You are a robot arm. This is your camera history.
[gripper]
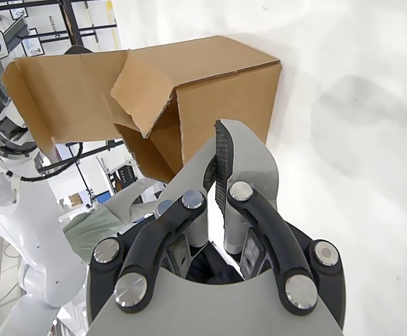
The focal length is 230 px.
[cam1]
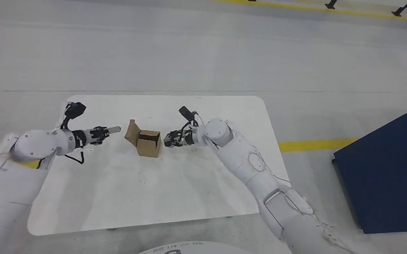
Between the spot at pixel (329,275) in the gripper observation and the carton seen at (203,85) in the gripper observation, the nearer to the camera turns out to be the spot at pixel (329,275) in the gripper observation.
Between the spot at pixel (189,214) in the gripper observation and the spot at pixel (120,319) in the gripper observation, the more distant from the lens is the spot at pixel (189,214) in the gripper observation.
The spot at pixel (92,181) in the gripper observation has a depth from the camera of 3775 mm.
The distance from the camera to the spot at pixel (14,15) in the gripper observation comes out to 3139 mm.
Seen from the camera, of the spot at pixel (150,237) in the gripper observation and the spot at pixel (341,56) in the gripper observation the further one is the spot at pixel (341,56) in the gripper observation.
